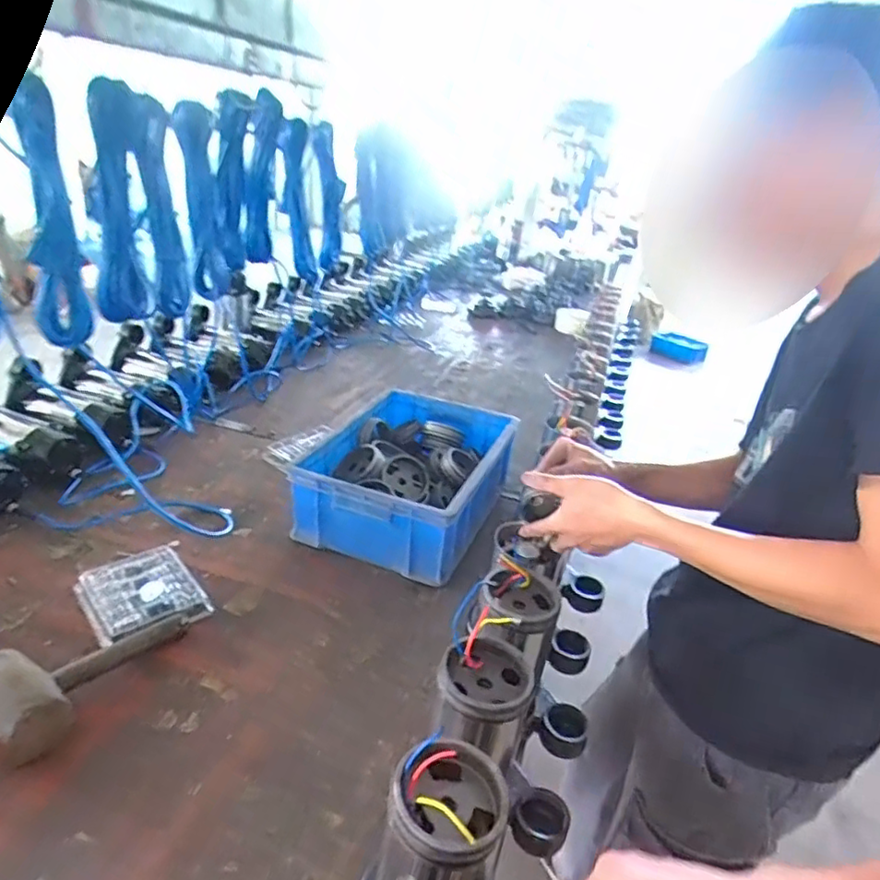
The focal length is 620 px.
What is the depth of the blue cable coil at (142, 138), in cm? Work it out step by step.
Endpoints: (123, 81), (135, 319)
Actual size ≈ 38.4 cm
Size in pixels = √((135 - 123)² + (319 - 81)²) = 238 px
Distance = focal length · actual size / size in pixels = 620 · 38.4 / 238 = 100.0 cm
